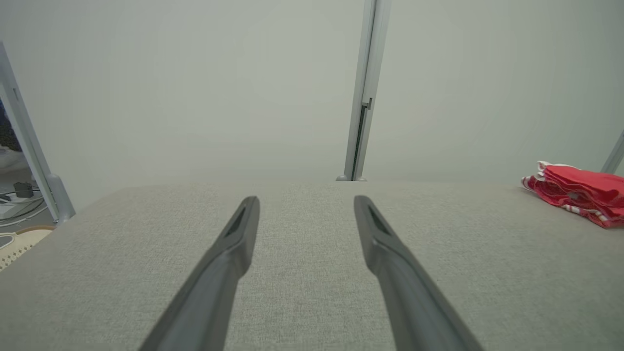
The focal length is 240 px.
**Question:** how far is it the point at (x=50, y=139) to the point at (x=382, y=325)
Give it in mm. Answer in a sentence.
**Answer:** They're about 1023 mm apart.

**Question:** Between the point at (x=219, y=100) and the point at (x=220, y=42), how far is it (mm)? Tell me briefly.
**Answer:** About 153 mm.

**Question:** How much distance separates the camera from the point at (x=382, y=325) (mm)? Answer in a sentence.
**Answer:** It's 209 mm away.

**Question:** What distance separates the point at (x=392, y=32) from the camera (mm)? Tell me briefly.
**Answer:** Approximately 647 mm.

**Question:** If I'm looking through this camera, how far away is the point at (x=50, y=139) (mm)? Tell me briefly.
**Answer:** 696 mm from the camera.

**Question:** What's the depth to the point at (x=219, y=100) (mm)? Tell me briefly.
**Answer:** Maybe 699 mm.

